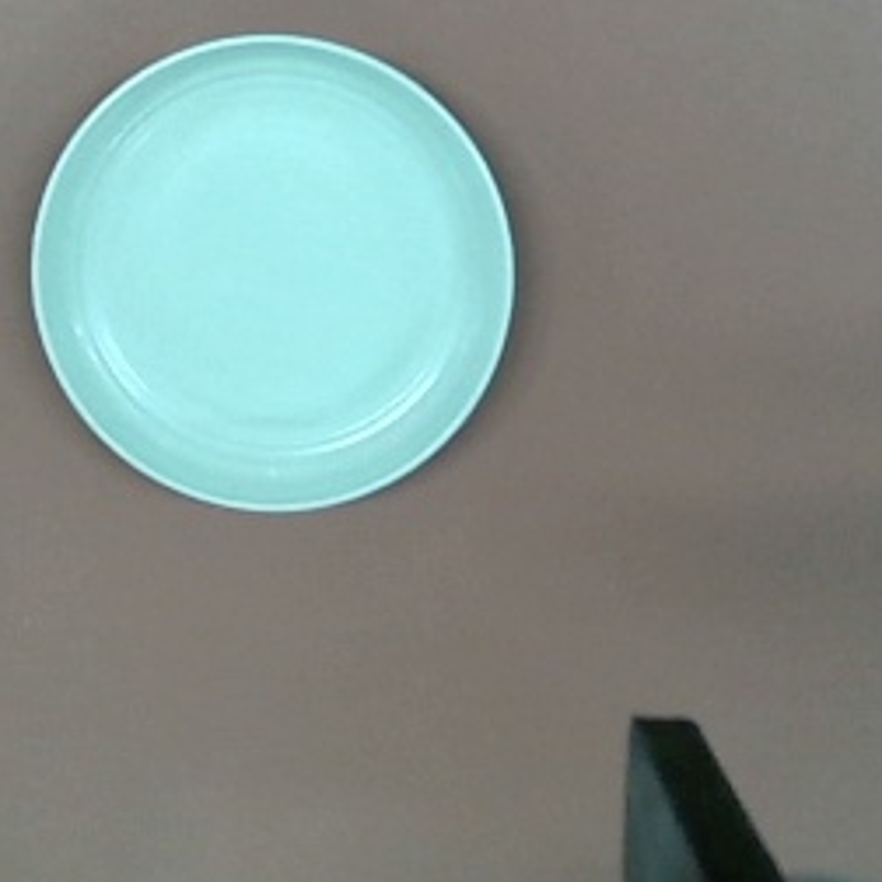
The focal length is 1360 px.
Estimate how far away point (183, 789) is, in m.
0.62
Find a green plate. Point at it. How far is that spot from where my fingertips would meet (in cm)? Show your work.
Where the fingertips would meet: pixel (241, 747), depth ≈ 16.4 cm
Green plate: pixel (274, 278), depth ≈ 57.4 cm
Forward = object depth - fingertip depth = 57.4 - 16.4 = 41.0 cm
Right of the fingertips ≈ -1.3 cm
Down from the fingertips ≈ -5.0 cm
Distance = √(forward² + right² + down²) = √(41.0² + (-1.3)² + (-5.0)²) = 41.3 cm
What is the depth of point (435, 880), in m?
0.62
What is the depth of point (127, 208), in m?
0.57
